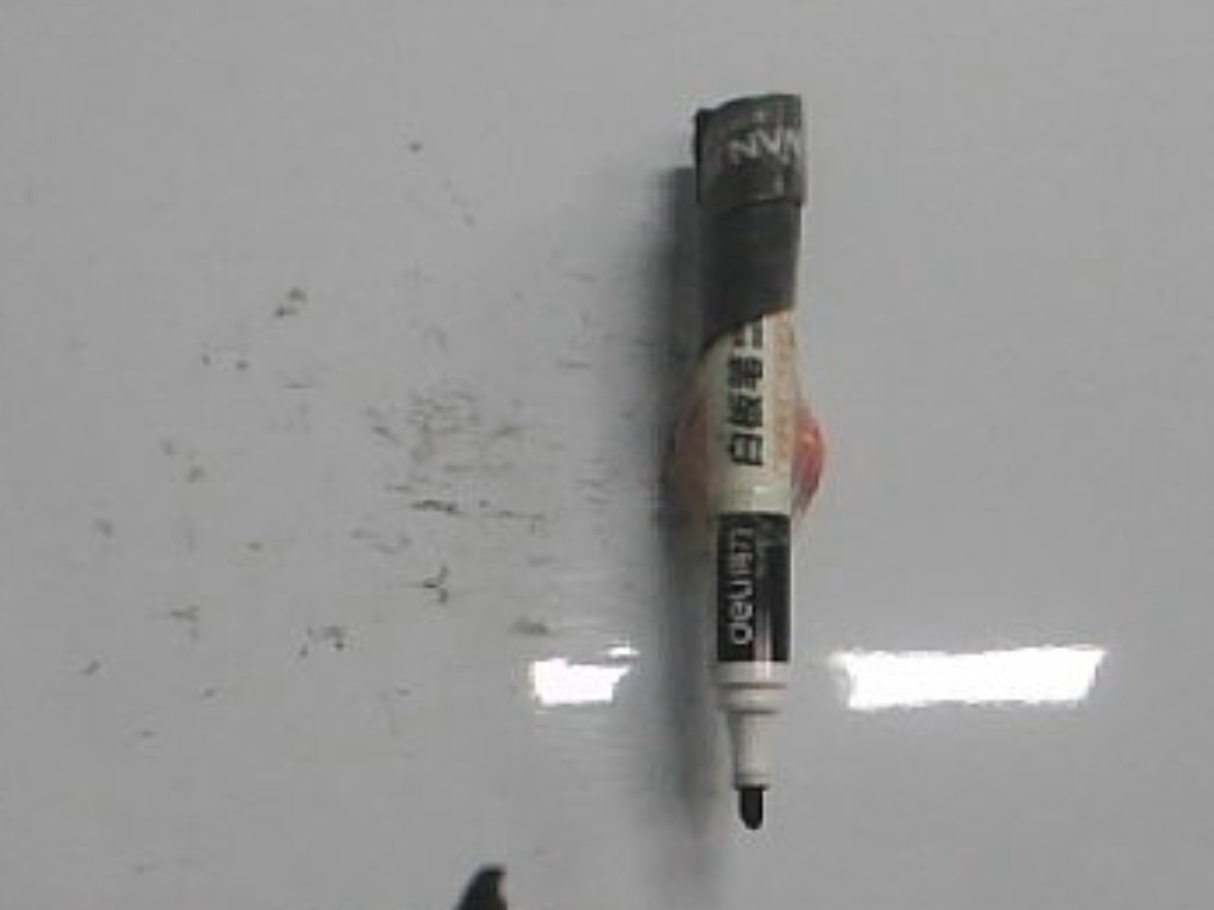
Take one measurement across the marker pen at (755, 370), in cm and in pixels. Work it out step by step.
True size ≈ 13.6 cm
Opposite edges: (755, 99), (755, 827)
Size in pixels = 827 - 99 = 728 px
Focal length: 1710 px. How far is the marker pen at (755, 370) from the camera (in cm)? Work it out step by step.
Distance = focal length * true size / size in pixels = 1710 * 13.6 / 728 = 31.9 cm
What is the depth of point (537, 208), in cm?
34.9
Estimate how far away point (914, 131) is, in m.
0.351
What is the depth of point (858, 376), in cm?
34.7
